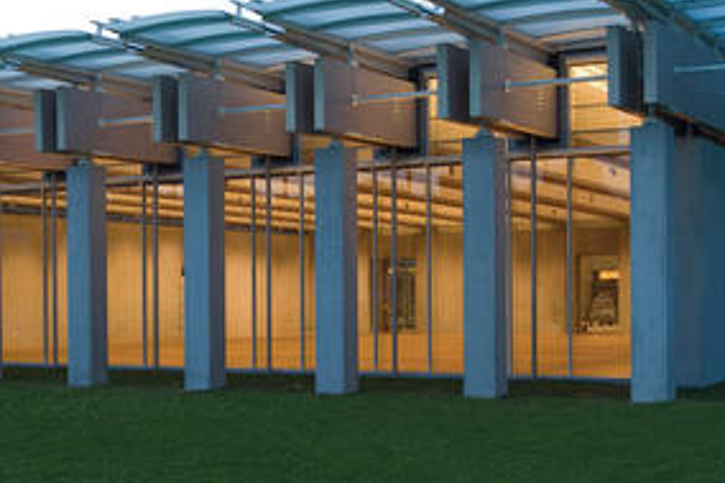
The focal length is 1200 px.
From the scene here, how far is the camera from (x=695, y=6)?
17.5 meters

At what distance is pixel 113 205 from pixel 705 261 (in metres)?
13.0

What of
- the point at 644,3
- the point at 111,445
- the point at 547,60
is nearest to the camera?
the point at 111,445

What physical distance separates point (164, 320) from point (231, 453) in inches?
589

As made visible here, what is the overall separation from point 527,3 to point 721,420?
6.21 m

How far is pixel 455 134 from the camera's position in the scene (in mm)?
22149

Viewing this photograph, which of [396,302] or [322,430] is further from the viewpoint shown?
[396,302]

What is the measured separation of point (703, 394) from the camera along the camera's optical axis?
1917cm

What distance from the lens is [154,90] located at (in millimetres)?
20213

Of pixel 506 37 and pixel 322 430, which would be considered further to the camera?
pixel 506 37

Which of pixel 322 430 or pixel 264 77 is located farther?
pixel 264 77

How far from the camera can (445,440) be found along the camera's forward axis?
13400mm

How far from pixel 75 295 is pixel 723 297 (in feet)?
39.4

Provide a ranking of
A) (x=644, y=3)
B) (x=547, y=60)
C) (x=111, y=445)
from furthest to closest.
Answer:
(x=547, y=60)
(x=644, y=3)
(x=111, y=445)

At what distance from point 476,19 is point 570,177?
4.81m

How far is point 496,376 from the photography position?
18.7 m

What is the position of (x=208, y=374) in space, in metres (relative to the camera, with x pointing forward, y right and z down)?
(20.69, -2.70, 2.32)

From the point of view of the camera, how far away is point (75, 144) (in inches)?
843

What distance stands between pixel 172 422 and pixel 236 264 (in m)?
10.5

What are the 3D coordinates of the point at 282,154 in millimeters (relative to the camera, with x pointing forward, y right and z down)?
(23038, -1555, -1656)

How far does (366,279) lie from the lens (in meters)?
24.1

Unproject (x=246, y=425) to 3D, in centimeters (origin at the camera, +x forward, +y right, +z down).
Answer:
(1506, -148, 234)

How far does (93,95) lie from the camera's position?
2195 centimetres
